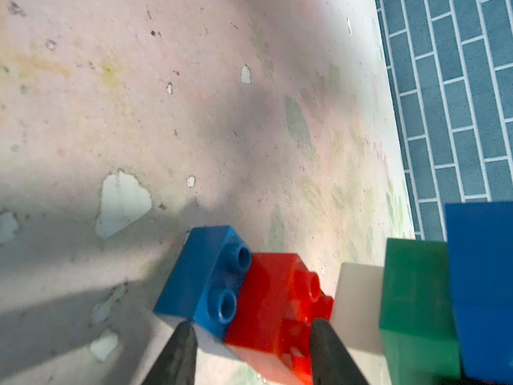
**Given the gripper's current pointing direction, how far ahead of the fingertips is the small blue brick at 205,281? Use a full sentence.**
Depth-wise, along the approach, the small blue brick at 205,281 lies in front of the fingers by 0.7 cm.

**You're trying to reach the small blue brick at 205,281. Move left or right? Use a full sentence.**
To bring the tool in line with the small blue brick at 205,281, nudge it left.

**The gripper needs to line up with the green brick at 418,331; what side-to-side move does that take? Use a full sentence.**
The off-center distance of the green brick at 418,331 from the gripper centerline is 4.6 cm right.

**Find the depth of the green brick at 418,331. Use a full sentence.**
The distance between the lens and the green brick at 418,331 is 8.6 cm.

